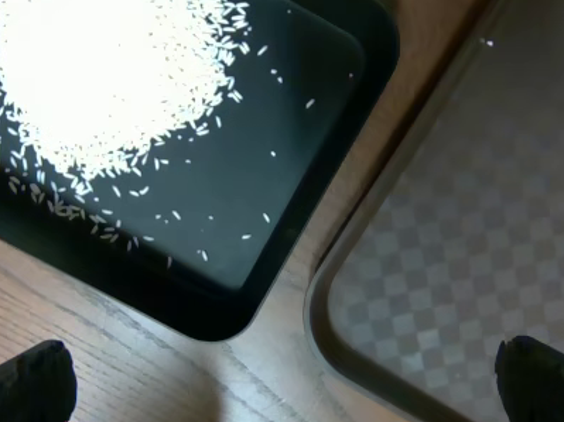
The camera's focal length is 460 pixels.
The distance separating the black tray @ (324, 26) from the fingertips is 8 in.
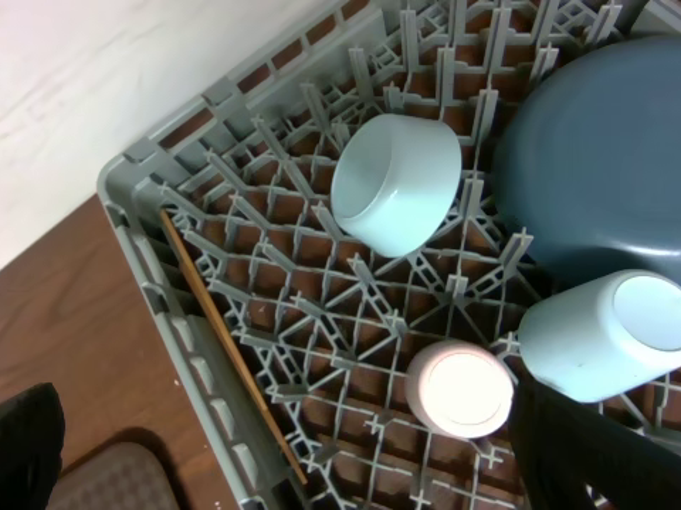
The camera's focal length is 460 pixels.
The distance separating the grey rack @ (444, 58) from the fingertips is 15 in.
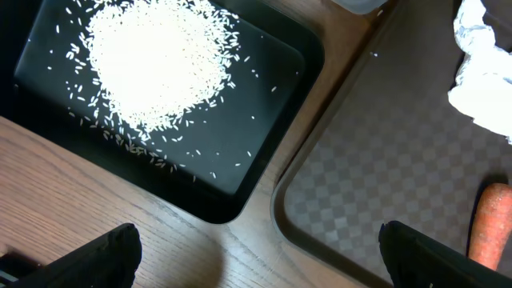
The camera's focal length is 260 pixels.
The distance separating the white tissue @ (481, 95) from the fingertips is 11 in.
